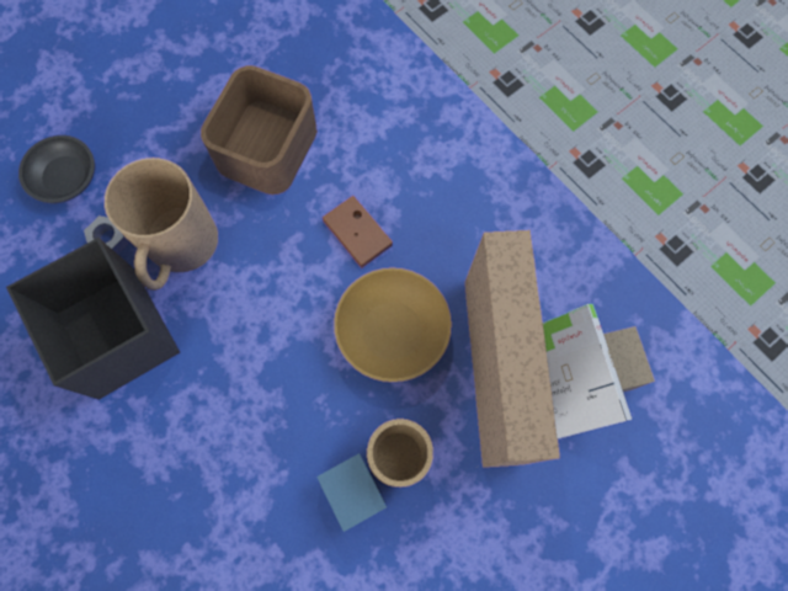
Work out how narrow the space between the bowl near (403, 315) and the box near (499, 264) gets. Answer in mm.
About 24 mm
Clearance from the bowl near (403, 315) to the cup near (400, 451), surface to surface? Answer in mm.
About 43 mm
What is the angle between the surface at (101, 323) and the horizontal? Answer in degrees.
About 0°
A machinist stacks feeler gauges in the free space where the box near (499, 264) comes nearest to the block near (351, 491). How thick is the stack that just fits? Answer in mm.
About 107 mm
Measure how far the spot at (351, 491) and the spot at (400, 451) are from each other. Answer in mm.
About 72 mm
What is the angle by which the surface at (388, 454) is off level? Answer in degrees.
About 0°
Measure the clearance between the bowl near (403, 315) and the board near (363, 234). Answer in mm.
About 26 mm
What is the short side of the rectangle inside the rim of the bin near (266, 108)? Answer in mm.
About 86 mm
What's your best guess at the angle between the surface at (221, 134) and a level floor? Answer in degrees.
About 90°
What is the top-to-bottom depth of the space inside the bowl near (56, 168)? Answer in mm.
About 18 mm
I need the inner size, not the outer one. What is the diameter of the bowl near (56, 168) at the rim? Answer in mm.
About 77 mm
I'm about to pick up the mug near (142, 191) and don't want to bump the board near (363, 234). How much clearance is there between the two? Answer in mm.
About 119 mm
